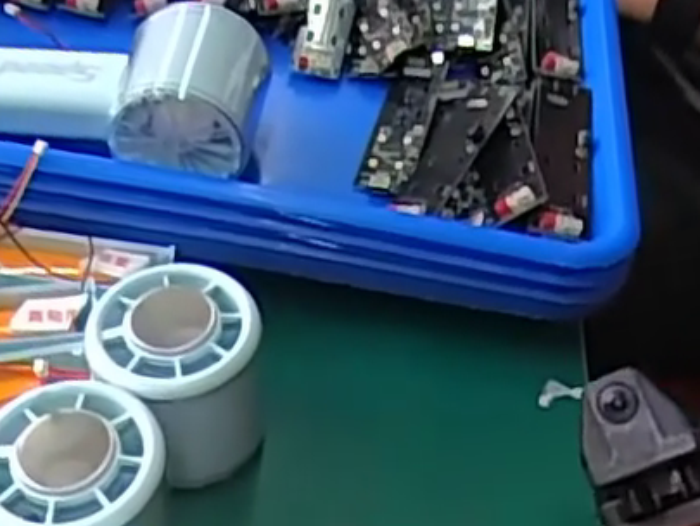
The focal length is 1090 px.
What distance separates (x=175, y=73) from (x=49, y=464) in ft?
0.663

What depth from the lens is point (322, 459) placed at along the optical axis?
410mm

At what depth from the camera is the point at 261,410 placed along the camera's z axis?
1.356ft

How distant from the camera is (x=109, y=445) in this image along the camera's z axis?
0.320 m

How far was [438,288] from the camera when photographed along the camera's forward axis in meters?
0.423

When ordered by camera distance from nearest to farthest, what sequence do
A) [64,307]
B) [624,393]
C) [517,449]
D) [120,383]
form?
[624,393] → [120,383] → [64,307] → [517,449]

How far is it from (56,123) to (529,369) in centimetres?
21.2

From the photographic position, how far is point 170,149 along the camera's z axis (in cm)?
41.9

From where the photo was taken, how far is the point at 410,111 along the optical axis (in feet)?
1.601

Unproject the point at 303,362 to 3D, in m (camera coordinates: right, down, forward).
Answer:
(-0.018, 0.039, 0.428)

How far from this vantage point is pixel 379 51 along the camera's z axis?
1.645 feet

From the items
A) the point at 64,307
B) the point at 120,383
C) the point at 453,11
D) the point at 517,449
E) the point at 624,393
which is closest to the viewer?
the point at 624,393

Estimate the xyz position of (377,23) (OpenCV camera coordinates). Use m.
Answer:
(0.013, -0.113, 0.512)

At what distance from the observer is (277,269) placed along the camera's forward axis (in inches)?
16.81

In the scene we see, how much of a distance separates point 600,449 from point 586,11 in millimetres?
296

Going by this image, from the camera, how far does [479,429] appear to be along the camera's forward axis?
0.430 m

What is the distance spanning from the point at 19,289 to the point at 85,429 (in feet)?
0.291

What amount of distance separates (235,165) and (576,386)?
159 millimetres

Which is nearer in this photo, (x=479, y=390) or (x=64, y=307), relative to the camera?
(x=64, y=307)

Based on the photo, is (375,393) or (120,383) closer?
(120,383)

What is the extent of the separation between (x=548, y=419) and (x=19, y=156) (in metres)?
0.228

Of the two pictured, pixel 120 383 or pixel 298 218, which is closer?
pixel 120 383

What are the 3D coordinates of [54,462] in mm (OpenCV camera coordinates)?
(-86, 58, 312)
